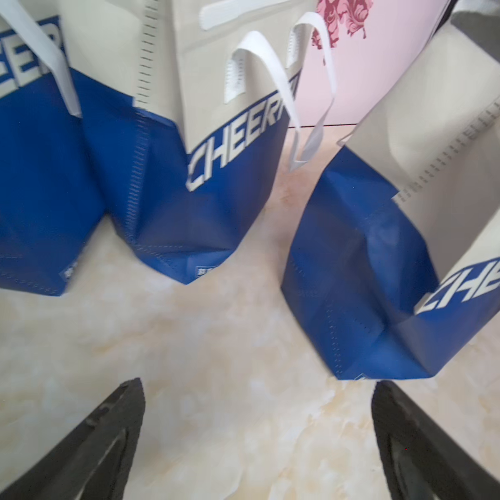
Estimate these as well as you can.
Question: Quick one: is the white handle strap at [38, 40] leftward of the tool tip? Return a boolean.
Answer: true

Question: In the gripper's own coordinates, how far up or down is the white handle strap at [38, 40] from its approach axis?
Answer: up by 11.6 cm

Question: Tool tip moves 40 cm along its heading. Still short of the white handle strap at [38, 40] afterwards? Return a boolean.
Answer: false

